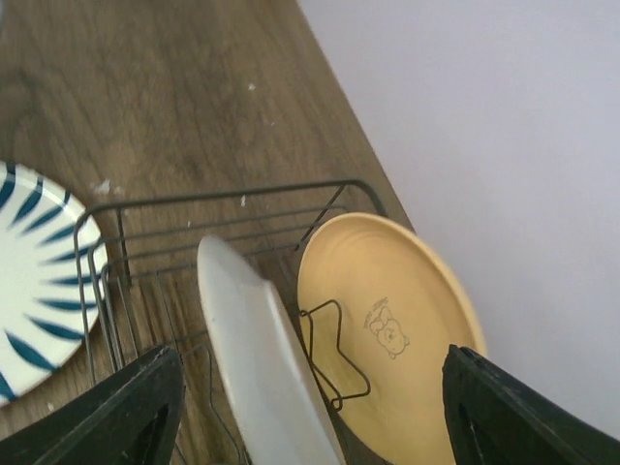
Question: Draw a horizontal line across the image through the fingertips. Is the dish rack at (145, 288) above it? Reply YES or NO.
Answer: YES.

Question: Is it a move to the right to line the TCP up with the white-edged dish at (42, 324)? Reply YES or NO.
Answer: NO

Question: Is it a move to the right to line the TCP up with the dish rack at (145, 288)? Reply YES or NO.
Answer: NO

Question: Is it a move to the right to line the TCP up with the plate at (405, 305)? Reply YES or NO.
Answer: YES

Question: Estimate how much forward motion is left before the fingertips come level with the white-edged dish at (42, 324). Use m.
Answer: Around 0.153 metres to go.

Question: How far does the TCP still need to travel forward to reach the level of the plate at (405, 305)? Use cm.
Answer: It's 16.7 centimetres.

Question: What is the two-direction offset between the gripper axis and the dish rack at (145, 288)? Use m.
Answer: The gripper should go 0.150 metres to the left and 0.117 metres down.

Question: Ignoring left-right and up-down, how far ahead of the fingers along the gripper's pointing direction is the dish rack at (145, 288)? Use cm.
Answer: Around 21.2 centimetres to go.

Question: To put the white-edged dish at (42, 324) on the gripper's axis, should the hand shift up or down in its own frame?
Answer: Move the gripper down.

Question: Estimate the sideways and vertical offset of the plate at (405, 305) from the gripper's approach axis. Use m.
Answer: In gripper coordinates, pointing the fingers straight at the plate at (405, 305) calls for a shift of 0.070 metres to the right and 0.101 metres down.

